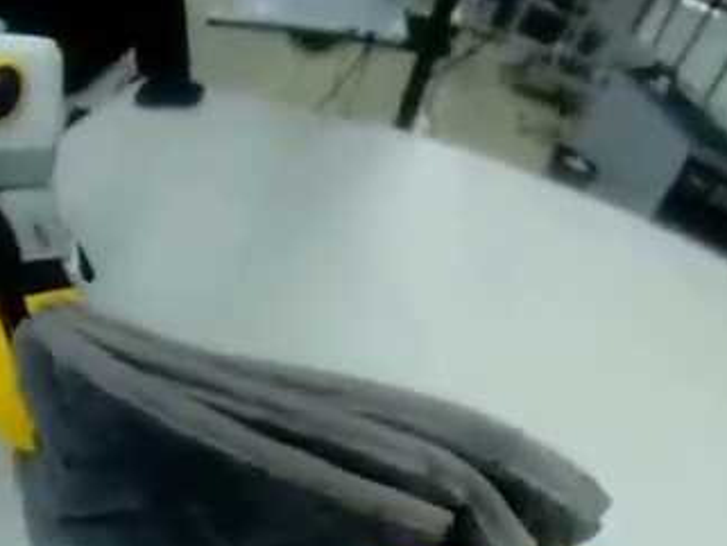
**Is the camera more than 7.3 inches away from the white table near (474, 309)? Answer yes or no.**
Yes.

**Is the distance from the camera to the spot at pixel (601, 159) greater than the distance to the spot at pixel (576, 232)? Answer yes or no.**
Yes.

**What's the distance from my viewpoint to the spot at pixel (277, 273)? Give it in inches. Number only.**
15.2

